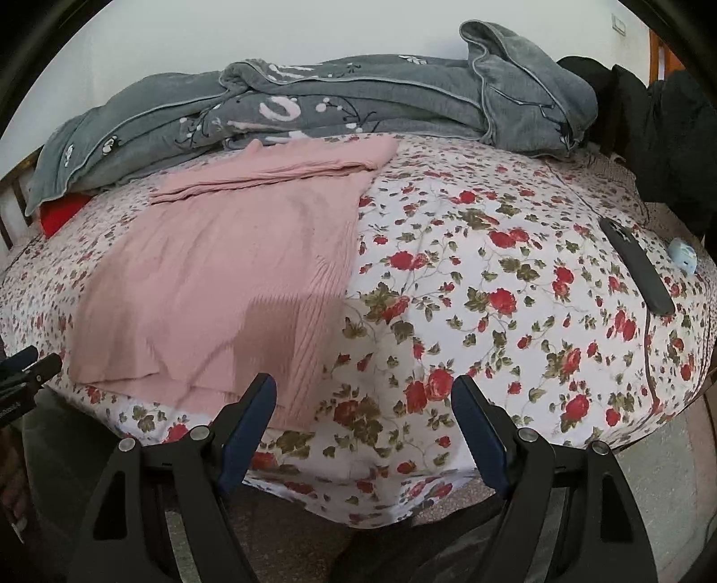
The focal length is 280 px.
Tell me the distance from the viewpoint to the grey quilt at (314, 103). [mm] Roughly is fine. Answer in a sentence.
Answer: The grey quilt at (314, 103) appears at a camera distance of 470 millimeters.
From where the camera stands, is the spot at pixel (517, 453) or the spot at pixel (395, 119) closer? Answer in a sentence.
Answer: Between the spot at pixel (517, 453) and the spot at pixel (395, 119), the one closer to the camera is the spot at pixel (517, 453).
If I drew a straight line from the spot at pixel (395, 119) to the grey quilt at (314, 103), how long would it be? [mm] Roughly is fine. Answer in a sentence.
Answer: A straight line from the spot at pixel (395, 119) to the grey quilt at (314, 103) would be 179 millimeters long.
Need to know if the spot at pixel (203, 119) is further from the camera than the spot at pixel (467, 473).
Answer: yep
